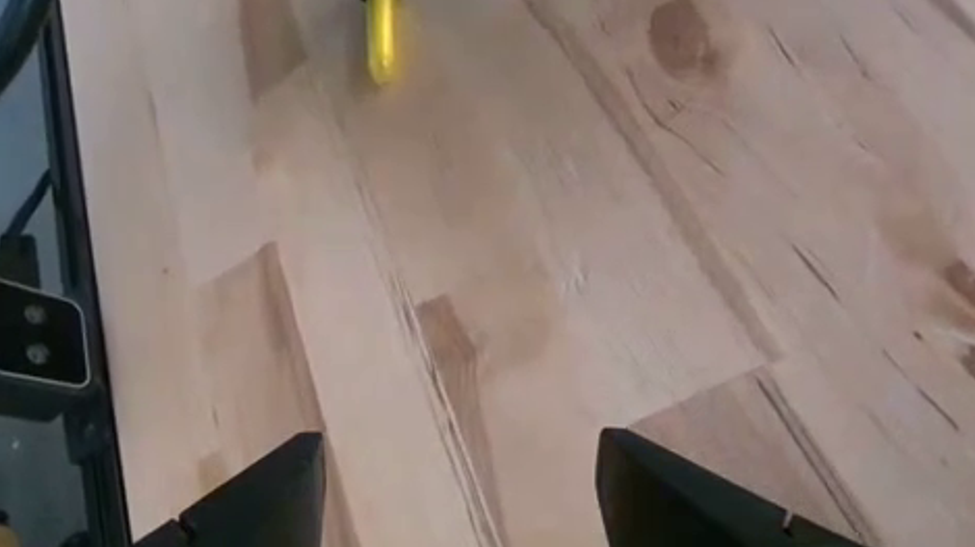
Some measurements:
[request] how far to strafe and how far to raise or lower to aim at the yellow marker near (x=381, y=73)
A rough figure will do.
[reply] 2 centimeters left, 6 centimeters up
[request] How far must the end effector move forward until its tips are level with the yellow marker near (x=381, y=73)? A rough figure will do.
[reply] about 18 centimeters
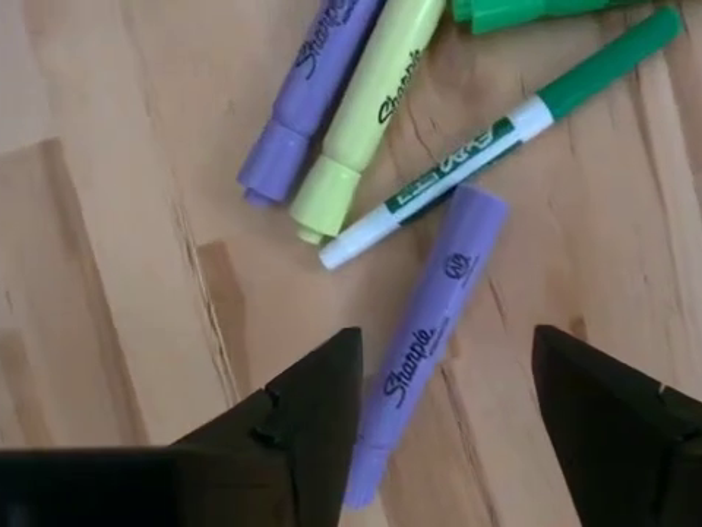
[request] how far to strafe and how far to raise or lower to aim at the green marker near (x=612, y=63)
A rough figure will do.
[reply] 5 centimeters right, 6 centimeters up
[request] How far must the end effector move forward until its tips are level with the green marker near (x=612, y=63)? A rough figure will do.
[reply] about 6 centimeters
